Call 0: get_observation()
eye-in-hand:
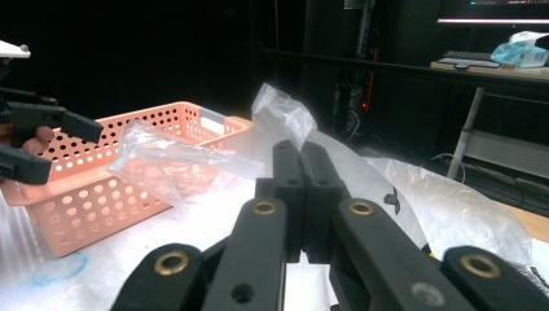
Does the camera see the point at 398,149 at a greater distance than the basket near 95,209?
Yes
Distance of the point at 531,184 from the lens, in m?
1.58 m
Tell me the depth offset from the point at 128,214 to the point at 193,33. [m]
1.09 m
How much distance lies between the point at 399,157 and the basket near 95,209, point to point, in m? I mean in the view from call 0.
1.88 m
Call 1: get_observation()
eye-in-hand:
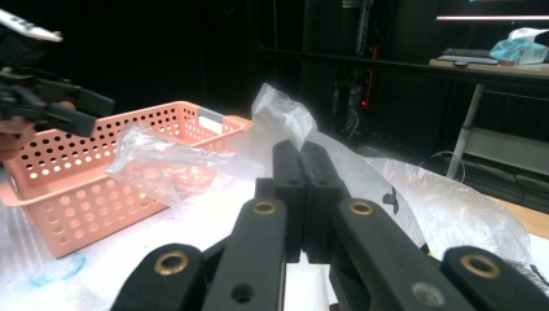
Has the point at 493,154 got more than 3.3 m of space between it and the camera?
No
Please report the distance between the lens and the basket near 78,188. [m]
0.29 m
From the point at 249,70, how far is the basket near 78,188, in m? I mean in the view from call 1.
1.23 m
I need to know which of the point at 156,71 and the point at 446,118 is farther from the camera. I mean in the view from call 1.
The point at 446,118
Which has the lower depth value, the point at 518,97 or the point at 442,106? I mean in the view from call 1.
The point at 518,97
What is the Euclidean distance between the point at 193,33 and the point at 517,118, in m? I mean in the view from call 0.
1.62 m
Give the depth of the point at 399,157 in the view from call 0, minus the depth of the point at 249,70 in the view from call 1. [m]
0.45 m
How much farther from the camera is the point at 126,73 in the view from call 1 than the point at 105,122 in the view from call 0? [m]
0.74 m
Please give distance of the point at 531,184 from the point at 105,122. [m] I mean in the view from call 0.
2.07 m
